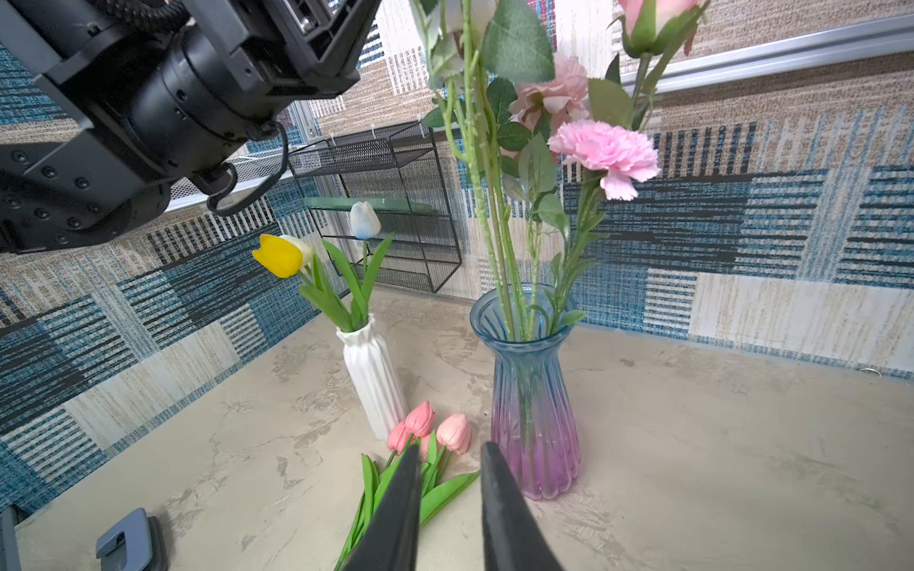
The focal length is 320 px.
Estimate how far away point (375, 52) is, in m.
0.646
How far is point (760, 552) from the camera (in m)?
0.307
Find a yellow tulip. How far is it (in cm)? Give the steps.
Position in the image: (281, 256)
Edge pixels: (271, 271), (286, 240)
Apparent size = √((286 − 271)² + (271 − 240)²) = 34 px
Actual size ≈ 3.4 cm
Depth = focal length × actual size ÷ apparent size = 320 × 3.4 ÷ 34 = 32.0 cm
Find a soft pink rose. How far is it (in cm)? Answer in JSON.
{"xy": [560, 96], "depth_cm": 30.4}
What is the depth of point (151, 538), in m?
0.399
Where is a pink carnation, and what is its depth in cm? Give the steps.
Position in the image: (614, 149)
Edge pixels: (574, 122), (643, 181)
Apparent size = √((643 − 574)² + (181 − 122)²) = 91 px
Actual size ≈ 6.3 cm
Depth = focal length × actual size ÷ apparent size = 320 × 6.3 ÷ 91 = 22.2 cm
